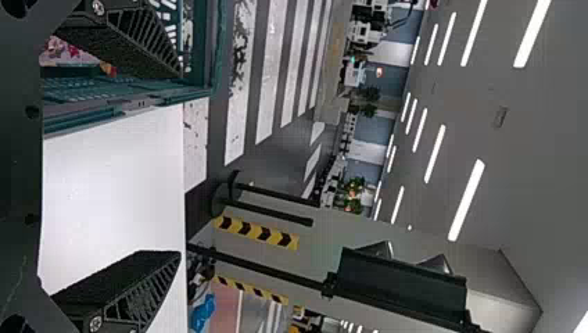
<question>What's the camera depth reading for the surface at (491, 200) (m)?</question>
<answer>3.35 m</answer>
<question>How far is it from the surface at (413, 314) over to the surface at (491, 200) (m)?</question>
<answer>2.35 m</answer>
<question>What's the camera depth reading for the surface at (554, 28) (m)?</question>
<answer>2.93 m</answer>
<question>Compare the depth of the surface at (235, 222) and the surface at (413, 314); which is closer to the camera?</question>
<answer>The surface at (413, 314)</answer>
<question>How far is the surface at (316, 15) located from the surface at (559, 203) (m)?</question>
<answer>4.05 m</answer>
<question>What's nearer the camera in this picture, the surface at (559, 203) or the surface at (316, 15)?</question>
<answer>The surface at (559, 203)</answer>
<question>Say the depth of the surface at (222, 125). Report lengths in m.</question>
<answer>2.52 m</answer>
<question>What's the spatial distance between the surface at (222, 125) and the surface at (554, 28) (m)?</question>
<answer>3.33 m</answer>
